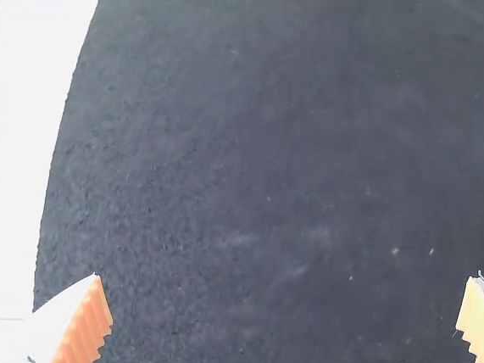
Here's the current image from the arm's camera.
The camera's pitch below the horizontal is 59 degrees.
